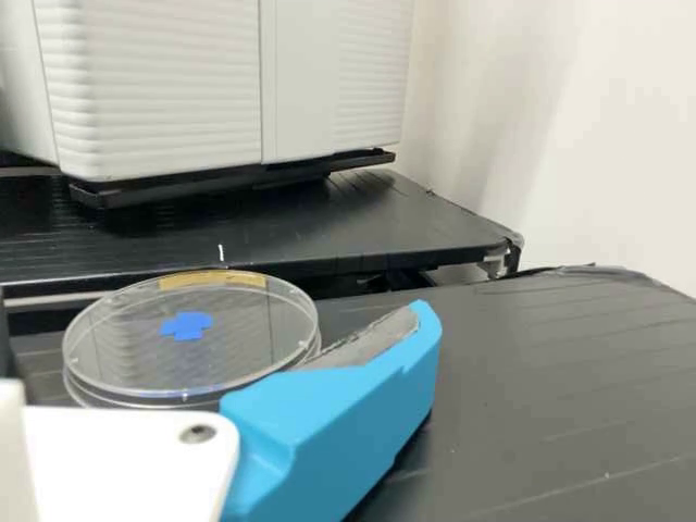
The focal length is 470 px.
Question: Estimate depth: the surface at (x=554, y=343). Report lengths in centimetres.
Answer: 19.5 centimetres

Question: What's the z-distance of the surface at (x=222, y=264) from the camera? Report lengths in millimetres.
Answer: 273 millimetres

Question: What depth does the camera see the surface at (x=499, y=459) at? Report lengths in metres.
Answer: 0.137 metres

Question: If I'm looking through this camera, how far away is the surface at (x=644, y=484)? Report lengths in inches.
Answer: 5.2 inches

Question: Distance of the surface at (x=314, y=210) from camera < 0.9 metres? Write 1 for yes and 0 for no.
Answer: 1

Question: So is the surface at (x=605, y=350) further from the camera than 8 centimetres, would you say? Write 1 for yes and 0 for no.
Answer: 1

